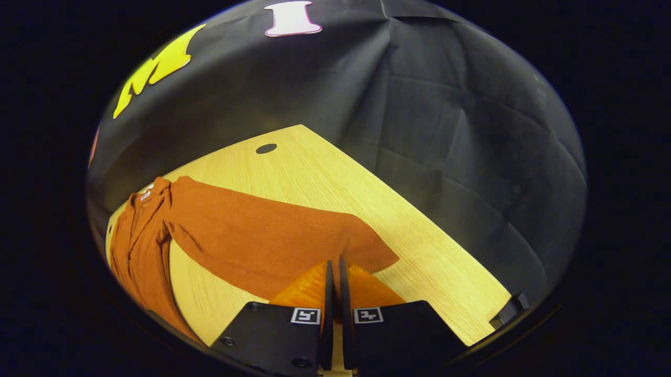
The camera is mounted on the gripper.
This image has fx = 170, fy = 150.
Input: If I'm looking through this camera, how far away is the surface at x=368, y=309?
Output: 0.064 metres
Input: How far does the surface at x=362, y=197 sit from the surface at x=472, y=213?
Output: 0.534 metres
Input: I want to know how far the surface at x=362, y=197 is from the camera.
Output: 0.217 metres
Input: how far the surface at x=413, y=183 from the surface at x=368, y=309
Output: 0.671 metres
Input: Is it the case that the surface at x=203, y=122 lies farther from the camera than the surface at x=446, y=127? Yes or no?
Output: no
